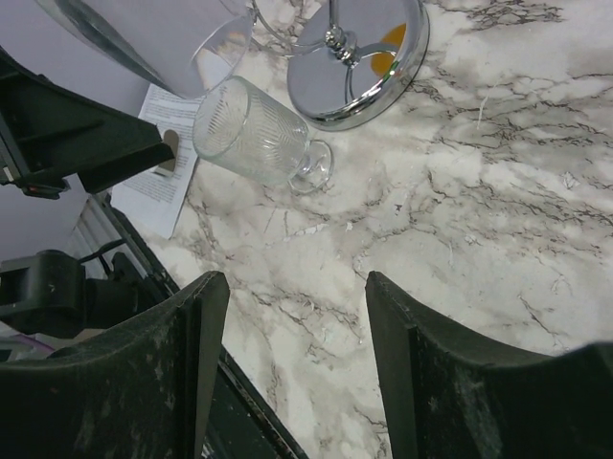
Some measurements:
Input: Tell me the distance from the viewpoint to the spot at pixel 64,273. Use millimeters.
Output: About 413 millimeters from the camera.
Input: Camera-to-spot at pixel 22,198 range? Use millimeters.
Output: It's roughly 621 millimeters from the lens.
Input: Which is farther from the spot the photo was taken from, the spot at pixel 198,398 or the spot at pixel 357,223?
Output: The spot at pixel 357,223 is further.
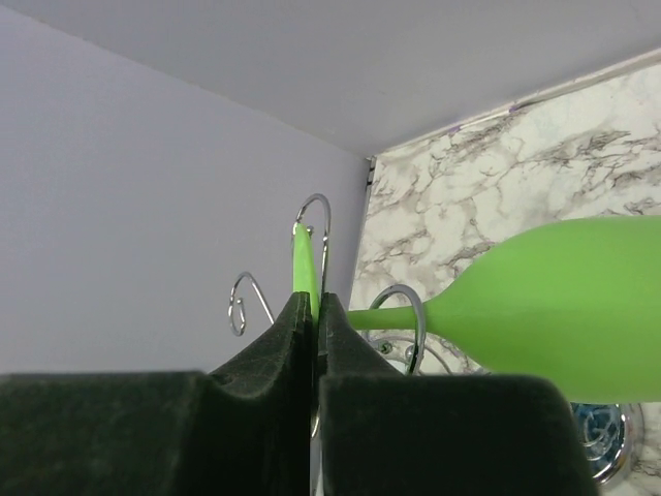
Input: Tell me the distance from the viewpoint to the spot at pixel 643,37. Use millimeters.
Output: About 418 millimeters from the camera.
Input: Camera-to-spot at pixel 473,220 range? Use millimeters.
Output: It's roughly 566 millimeters from the lens.
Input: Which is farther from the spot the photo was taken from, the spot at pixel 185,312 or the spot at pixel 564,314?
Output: The spot at pixel 185,312 is further.
